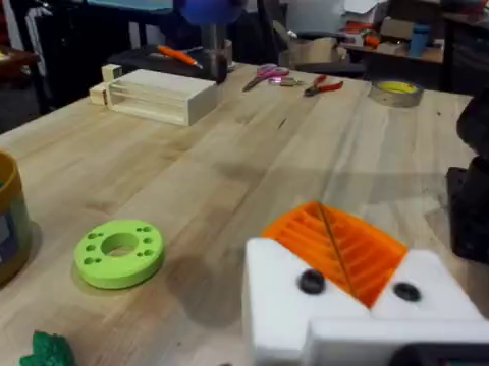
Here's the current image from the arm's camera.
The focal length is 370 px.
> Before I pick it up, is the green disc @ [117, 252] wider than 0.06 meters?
Yep.
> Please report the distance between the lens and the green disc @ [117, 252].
Around 0.396 meters.
